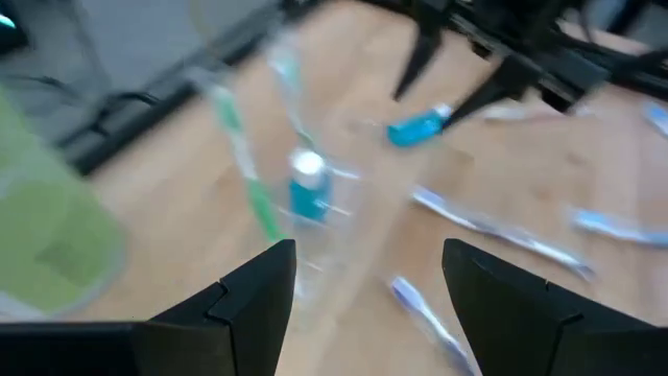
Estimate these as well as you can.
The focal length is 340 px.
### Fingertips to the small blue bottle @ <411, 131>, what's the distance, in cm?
~32.2 cm

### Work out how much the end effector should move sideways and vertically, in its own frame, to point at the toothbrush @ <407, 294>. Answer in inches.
2.0 in right and 4.9 in down

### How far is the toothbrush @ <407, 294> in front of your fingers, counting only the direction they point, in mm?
~145 mm

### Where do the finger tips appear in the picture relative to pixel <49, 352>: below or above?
above

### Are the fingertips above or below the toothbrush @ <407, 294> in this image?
above

